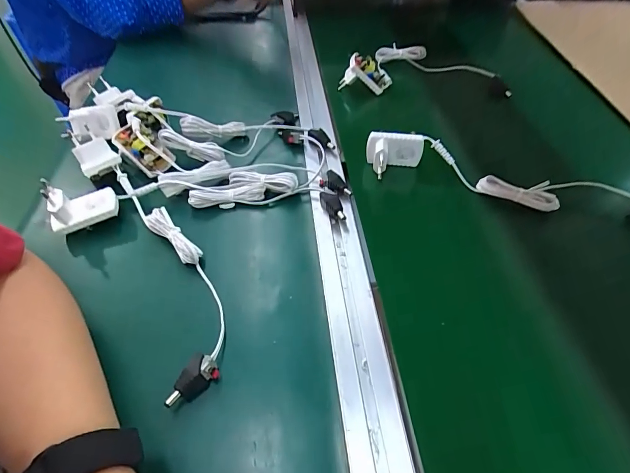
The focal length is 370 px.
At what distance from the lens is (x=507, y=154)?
755 mm

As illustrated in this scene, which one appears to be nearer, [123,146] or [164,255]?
[164,255]

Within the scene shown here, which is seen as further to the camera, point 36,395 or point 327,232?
point 327,232

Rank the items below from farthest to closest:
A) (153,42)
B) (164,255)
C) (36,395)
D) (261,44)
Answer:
(153,42) → (261,44) → (164,255) → (36,395)

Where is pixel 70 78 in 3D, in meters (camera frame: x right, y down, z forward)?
(-0.632, -0.407, 0.966)

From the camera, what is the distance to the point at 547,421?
0.42 metres

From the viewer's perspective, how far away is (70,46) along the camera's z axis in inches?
34.27

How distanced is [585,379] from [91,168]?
58.3 cm

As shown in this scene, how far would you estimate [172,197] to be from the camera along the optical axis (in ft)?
1.32

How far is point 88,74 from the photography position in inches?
36.27

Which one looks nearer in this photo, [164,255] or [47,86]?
[164,255]

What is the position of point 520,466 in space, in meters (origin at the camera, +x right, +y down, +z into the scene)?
(0.229, 0.255, 0.416)

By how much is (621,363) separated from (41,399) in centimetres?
52.7

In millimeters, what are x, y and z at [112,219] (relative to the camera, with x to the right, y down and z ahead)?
(-204, -17, 377)

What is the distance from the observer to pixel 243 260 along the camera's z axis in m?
0.34

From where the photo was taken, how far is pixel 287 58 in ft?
2.20

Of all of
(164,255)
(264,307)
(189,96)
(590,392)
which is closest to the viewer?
(264,307)

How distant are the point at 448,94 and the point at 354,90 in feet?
0.66

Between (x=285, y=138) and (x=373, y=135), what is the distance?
107 mm

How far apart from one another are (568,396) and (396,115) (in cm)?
50.6

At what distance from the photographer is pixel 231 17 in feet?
2.62

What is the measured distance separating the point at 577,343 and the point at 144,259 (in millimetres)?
461

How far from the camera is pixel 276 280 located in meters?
0.32
